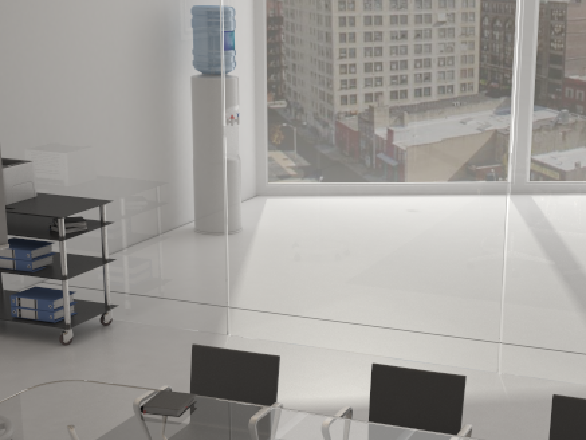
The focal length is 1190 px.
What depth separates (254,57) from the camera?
7556mm

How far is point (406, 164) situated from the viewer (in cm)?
727

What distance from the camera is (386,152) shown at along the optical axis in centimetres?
731

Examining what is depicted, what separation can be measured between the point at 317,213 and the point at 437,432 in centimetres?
320

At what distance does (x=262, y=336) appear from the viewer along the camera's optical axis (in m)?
7.94

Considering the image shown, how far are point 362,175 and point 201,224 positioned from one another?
47.3 inches

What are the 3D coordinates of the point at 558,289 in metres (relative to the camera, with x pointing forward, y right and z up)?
(7.01, 1.59, -0.41)

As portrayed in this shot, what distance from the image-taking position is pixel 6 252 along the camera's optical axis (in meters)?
7.92

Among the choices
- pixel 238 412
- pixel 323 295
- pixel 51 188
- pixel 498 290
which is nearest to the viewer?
pixel 238 412

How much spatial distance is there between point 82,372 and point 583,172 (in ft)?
10.6

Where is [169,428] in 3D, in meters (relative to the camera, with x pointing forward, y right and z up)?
(4.61, -0.47, -0.80)

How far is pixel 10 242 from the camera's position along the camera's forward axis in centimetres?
806

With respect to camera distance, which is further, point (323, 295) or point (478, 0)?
point (323, 295)

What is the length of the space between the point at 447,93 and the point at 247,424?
3.08 metres

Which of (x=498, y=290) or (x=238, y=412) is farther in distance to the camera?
(x=498, y=290)

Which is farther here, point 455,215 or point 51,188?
point 51,188

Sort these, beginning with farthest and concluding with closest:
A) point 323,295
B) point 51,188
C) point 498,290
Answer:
point 51,188 > point 323,295 > point 498,290

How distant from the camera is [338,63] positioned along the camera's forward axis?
7330 mm

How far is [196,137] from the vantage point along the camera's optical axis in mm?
7842

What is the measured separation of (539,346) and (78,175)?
3311 millimetres

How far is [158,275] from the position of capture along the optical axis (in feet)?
26.8

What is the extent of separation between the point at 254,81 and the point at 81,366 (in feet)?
6.75

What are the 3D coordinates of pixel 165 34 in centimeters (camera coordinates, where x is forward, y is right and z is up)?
(778, -78, 115)
